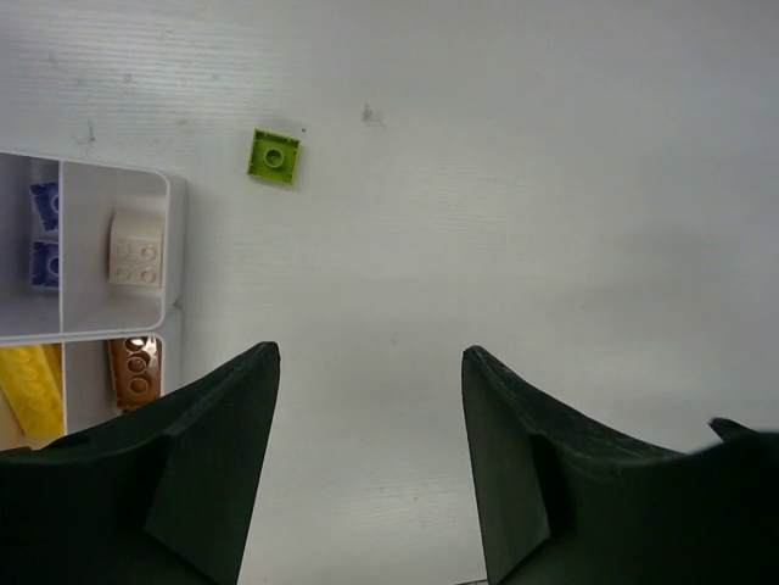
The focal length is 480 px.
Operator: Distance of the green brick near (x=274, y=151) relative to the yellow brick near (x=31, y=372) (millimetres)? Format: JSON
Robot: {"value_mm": 205}
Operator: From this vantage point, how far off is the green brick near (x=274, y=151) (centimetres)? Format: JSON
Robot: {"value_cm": 32.7}
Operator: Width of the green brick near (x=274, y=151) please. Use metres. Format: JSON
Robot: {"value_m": 0.031}
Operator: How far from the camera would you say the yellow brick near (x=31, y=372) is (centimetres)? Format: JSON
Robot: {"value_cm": 28.4}
